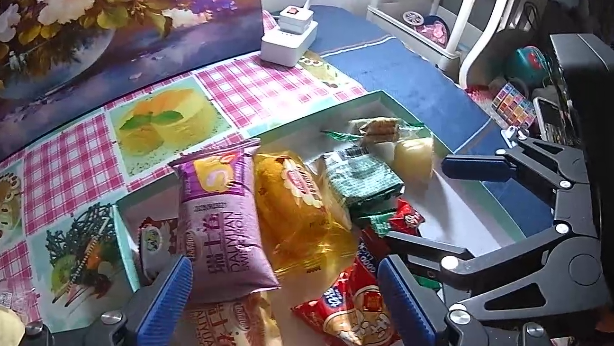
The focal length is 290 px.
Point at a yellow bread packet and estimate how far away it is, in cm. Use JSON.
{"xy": [306, 233], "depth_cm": 18.7}
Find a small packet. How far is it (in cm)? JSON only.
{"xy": [238, 334], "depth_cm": 14.2}
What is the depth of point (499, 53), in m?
0.39
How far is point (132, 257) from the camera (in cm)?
18.4
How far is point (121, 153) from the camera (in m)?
0.26
